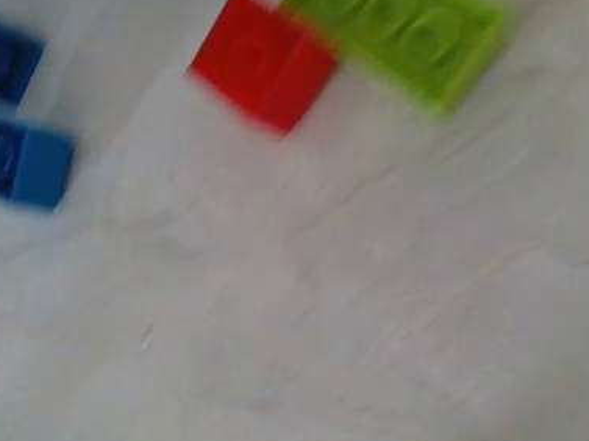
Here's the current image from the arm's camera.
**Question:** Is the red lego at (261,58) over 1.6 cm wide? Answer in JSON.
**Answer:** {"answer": true}

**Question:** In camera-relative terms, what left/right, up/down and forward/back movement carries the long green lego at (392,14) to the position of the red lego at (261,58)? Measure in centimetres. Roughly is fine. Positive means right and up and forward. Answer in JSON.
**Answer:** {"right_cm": -4, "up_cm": -1, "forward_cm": 1}

